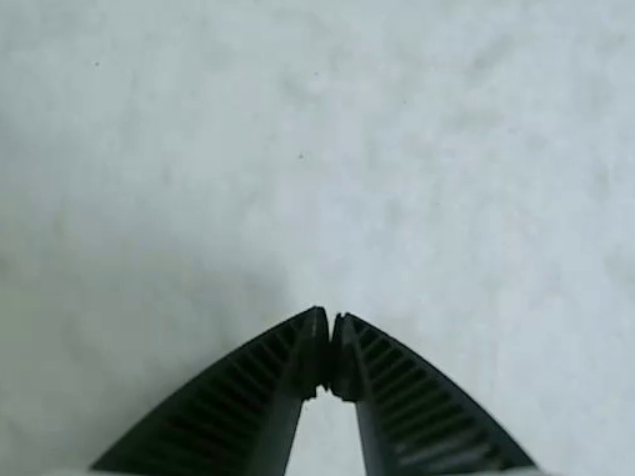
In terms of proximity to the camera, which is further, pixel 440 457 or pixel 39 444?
pixel 39 444

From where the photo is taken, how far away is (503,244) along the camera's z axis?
0.617 feet

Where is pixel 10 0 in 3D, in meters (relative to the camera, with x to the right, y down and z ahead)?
(-0.083, -0.064, 0.154)

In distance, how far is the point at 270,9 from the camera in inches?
6.91

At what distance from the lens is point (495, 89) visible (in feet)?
0.63

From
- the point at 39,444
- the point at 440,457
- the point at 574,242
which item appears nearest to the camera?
the point at 440,457

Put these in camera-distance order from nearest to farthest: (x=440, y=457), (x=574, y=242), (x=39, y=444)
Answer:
(x=440, y=457) < (x=39, y=444) < (x=574, y=242)

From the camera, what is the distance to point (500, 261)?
187 mm

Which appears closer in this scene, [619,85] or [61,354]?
[61,354]

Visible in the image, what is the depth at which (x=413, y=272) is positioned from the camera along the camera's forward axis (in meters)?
0.18

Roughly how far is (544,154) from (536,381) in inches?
3.04

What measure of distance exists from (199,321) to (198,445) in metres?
0.07

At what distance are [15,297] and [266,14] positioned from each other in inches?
4.24

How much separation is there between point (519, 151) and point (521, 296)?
0.162ft

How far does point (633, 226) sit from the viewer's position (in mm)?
201

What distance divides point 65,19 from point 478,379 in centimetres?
16.2

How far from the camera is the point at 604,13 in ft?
0.68

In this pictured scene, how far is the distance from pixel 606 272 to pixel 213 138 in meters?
0.14

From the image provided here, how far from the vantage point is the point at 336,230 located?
0.17 meters

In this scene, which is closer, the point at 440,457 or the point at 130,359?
the point at 440,457

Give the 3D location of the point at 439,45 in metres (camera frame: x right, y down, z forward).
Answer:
(0.041, -0.065, 0.189)

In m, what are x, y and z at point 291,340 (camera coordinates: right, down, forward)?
(-0.005, 0.022, 0.122)

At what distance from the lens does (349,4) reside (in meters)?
0.18
